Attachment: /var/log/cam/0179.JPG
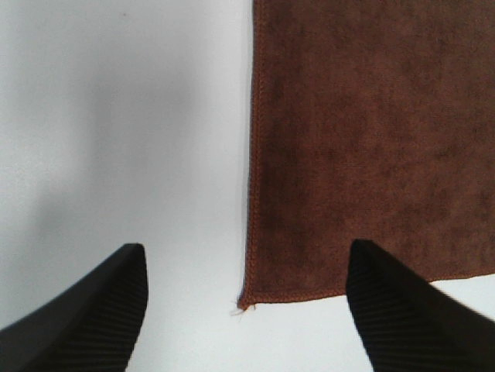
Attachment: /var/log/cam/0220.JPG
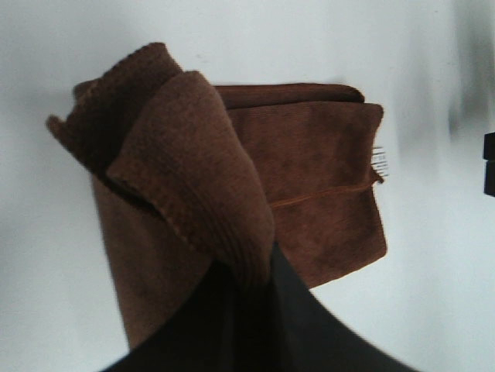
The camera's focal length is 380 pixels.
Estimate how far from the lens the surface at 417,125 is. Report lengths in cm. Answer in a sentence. The photo places the surface at 417,125 at a depth of 33.8 centimetres.
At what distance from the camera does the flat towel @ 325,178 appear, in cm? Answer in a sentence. The camera sees the flat towel @ 325,178 at a depth of 28.3 centimetres.
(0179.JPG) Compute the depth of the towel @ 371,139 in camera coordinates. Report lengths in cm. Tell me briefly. The towel @ 371,139 appears at a camera distance of 21.6 centimetres.
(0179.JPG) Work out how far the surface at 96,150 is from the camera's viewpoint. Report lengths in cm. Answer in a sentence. The surface at 96,150 appears at a camera distance of 16.6 centimetres.
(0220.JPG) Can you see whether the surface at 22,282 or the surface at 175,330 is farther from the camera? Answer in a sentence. Out of the surface at 22,282 and the surface at 175,330, the one further from the camera is the surface at 22,282.
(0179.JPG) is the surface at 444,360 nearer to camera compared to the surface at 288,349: yep
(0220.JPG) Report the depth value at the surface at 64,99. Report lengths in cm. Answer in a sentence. Measured from the camera, the surface at 64,99 is 19.5 centimetres away.
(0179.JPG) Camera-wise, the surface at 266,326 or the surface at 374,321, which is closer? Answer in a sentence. Looking at the surface at 266,326 and the surface at 374,321, the camera sits closer to the surface at 374,321.
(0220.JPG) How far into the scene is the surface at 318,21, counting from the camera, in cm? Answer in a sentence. The distance between the lens and the surface at 318,21 is 27.6 centimetres.
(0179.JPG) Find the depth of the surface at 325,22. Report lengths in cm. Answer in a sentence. The surface at 325,22 has a depth from the camera of 20.1 centimetres.
